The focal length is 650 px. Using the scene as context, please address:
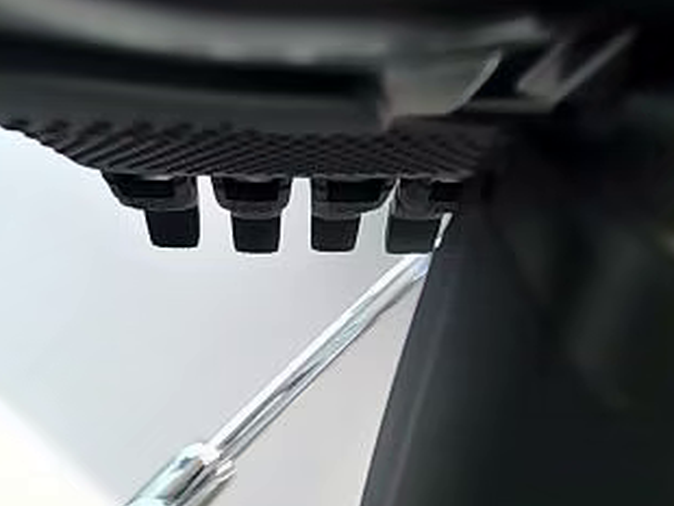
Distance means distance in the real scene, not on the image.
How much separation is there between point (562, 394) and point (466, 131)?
0.024 meters

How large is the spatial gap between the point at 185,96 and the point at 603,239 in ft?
0.117

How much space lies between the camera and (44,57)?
52mm

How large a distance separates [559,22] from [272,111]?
0.075 ft

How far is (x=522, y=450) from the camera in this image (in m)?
0.057

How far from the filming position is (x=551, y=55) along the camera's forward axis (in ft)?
0.171

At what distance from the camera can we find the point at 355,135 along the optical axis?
0.063 metres

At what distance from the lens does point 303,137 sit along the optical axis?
67 millimetres

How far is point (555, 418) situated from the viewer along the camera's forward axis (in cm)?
5.6

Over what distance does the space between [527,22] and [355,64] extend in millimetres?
12

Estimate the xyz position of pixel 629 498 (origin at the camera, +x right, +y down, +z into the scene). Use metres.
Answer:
(0.024, 0.020, 0.054)

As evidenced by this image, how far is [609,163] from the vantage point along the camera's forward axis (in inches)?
2.16

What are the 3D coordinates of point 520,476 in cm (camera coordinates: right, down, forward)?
(1.6, 2.0, 5.7)

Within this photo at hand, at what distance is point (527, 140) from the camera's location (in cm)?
5.9

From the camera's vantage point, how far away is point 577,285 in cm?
5.4

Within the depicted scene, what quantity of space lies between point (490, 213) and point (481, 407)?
0.057 ft

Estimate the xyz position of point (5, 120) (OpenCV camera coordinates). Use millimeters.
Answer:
(-32, -13, 62)

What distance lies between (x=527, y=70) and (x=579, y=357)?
23 mm
